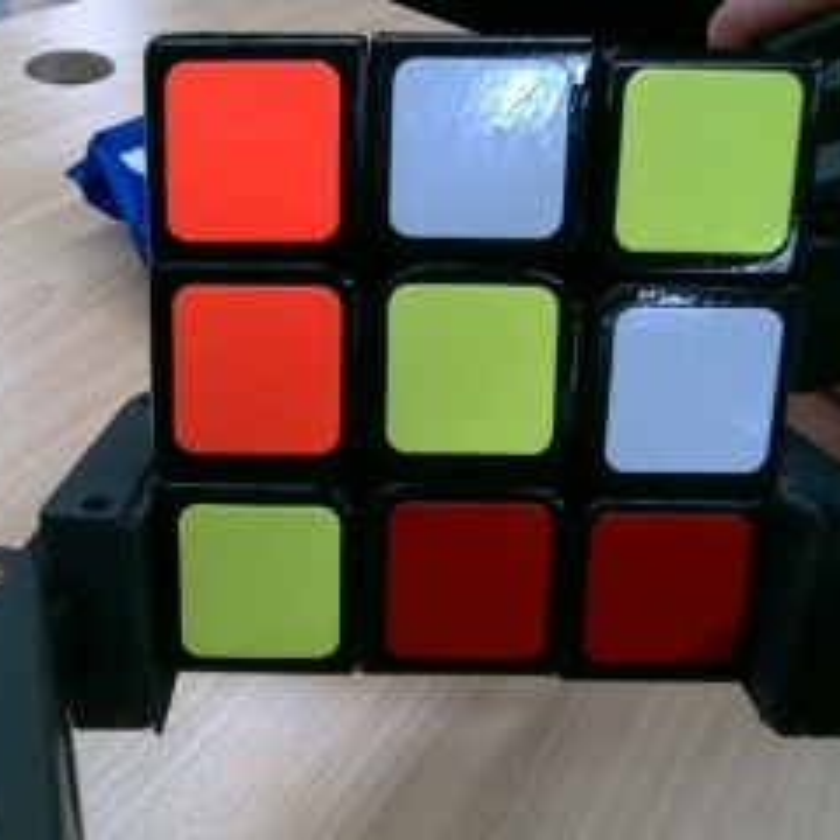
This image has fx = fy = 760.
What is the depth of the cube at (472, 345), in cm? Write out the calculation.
True size ~ 1.6 cm
Endpoints: (472, 285), (472, 453)
Apparent size = 453 - 285 = 168 px
Depth = focal length * true size / apparent size = 760 * 1.6 / 168 = 7.2 cm
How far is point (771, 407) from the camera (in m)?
0.072
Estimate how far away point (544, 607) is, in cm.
7.4
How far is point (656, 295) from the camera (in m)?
0.069
